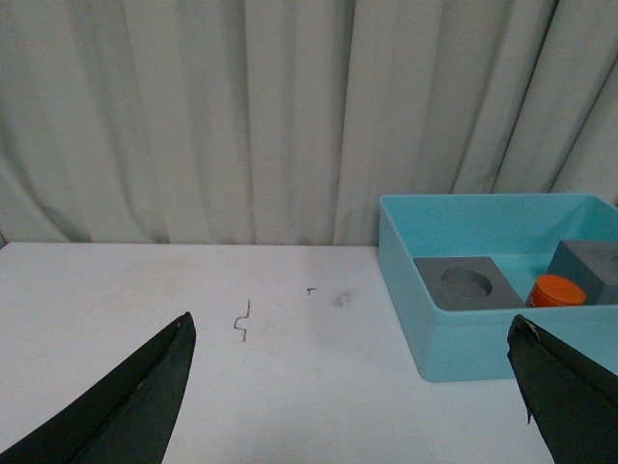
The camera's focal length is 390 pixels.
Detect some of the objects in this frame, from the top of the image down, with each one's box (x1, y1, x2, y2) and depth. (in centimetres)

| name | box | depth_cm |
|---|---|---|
| gray curtain | [0, 0, 618, 245] | 48.3 |
| gray block with hole | [548, 240, 618, 304] | 43.0 |
| gray block with hole | [413, 256, 525, 311] | 41.1 |
| orange cylinder | [526, 275, 586, 307] | 39.2 |

